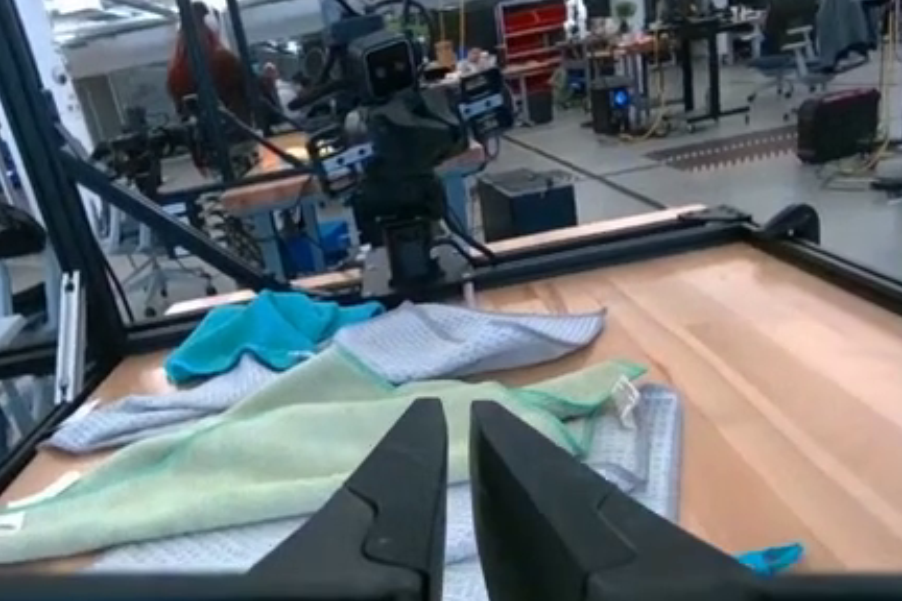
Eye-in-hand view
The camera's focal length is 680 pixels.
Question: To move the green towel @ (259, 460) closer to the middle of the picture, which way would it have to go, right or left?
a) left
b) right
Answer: b

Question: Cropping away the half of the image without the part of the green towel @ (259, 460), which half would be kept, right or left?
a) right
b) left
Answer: b

